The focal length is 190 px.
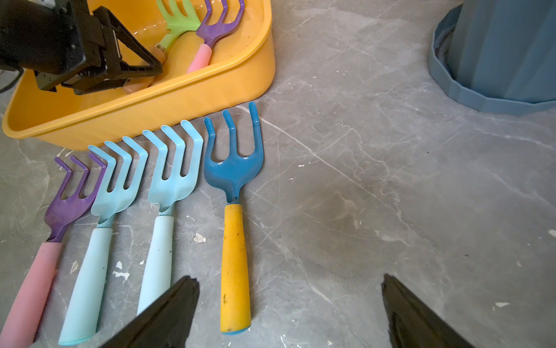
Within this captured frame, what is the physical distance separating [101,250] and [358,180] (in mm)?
289

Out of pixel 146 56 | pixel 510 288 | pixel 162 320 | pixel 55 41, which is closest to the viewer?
pixel 162 320

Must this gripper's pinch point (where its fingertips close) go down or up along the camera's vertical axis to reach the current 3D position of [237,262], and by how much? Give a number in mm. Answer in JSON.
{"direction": "down", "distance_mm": 23}

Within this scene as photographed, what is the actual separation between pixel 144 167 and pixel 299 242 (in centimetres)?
21.9

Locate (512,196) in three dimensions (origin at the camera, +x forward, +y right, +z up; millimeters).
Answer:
(163, 192, -17)

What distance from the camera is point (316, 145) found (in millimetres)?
216

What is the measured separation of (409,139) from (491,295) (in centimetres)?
13.2

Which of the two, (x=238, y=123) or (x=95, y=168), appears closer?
(x=238, y=123)

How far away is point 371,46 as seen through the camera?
0.245 m

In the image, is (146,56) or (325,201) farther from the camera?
(146,56)

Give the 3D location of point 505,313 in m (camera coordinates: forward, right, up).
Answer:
(0.141, 0.162, -0.094)

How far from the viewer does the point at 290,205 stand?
0.201 meters

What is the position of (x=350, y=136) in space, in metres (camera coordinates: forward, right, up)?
(0.211, 0.074, 0.038)

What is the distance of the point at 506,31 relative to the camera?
0.138m

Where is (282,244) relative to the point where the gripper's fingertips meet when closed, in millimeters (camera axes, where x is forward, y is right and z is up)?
(94, 0, -13)

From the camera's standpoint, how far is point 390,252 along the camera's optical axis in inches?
6.63

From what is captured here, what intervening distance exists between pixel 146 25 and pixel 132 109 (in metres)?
0.237

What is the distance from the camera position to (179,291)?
0.279 ft

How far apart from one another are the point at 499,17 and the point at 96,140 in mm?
419

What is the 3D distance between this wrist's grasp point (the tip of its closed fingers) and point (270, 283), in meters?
0.097

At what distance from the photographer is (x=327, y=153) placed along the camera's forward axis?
0.690 feet

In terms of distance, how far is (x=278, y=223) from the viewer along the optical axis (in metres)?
0.197

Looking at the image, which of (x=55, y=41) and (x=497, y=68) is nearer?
(x=497, y=68)

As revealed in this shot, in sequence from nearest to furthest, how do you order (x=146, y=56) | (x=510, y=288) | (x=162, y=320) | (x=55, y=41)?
(x=162, y=320) < (x=510, y=288) < (x=55, y=41) < (x=146, y=56)

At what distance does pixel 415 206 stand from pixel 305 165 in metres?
0.107

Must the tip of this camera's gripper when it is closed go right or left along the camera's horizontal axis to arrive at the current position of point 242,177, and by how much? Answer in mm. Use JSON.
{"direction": "left", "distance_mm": 44}

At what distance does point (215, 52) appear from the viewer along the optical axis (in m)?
0.298
